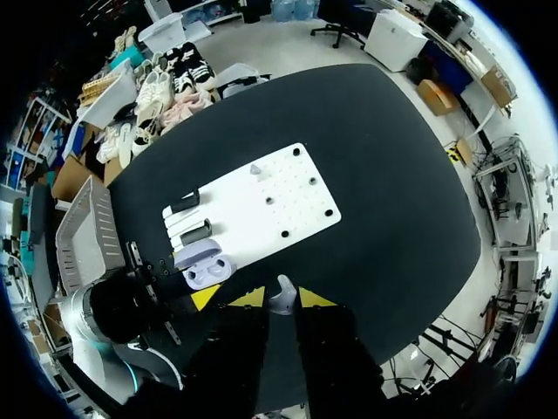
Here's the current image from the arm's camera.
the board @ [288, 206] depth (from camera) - 30.4 cm
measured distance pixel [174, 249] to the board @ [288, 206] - 22.4 cm
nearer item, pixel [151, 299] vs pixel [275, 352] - pixel [151, 299]
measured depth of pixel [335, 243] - 30.4 cm
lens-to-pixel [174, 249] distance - 29.8 cm
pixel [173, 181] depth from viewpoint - 32.1 cm
